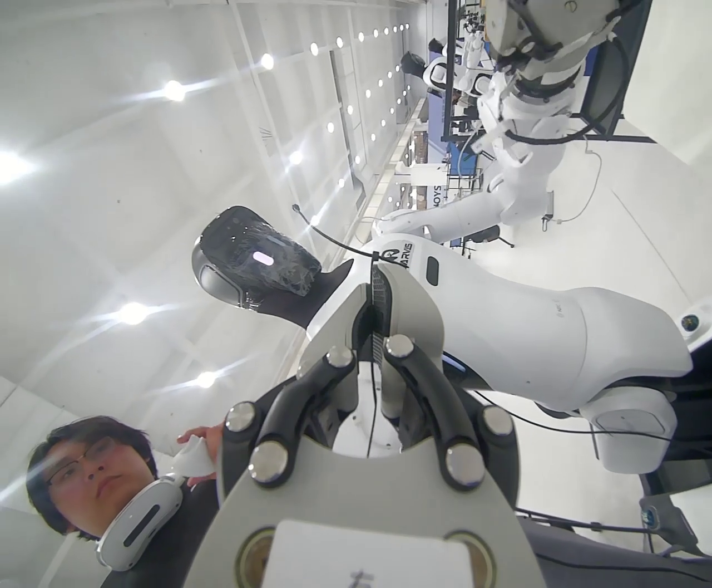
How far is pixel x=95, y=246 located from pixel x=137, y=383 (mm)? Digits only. 1326
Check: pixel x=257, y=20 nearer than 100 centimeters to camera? No
